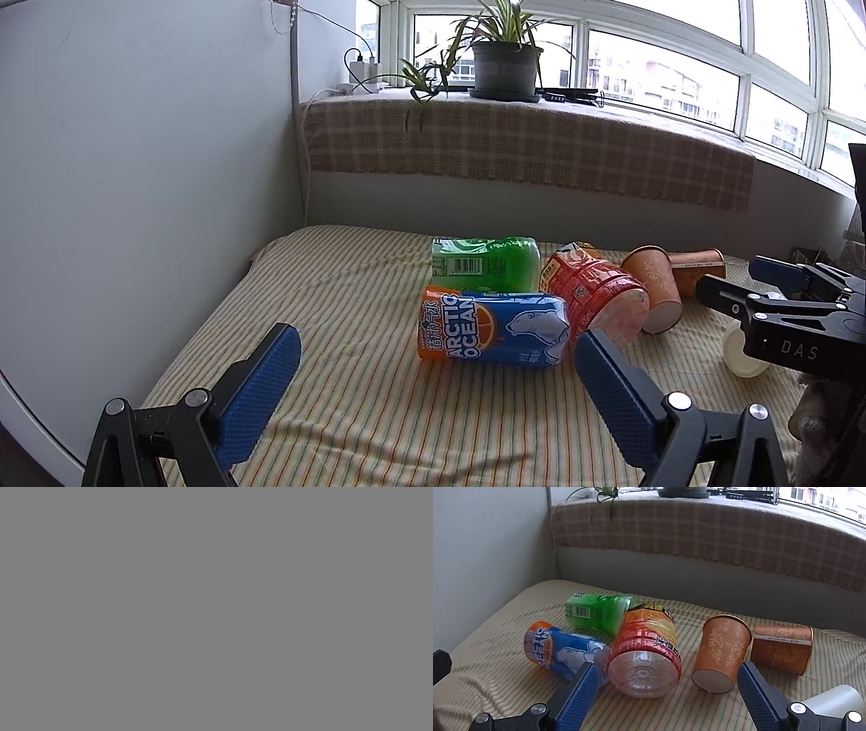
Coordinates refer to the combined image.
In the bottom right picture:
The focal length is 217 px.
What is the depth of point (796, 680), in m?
0.263
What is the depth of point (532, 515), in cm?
50.5
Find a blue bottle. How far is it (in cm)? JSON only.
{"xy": [560, 651], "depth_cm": 23.4}
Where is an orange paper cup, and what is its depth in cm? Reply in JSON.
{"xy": [721, 654], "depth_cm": 24.0}
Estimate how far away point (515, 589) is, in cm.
51.4
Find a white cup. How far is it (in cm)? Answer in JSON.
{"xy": [832, 700], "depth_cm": 15.5}
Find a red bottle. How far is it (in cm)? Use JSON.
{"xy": [648, 654], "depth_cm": 21.1}
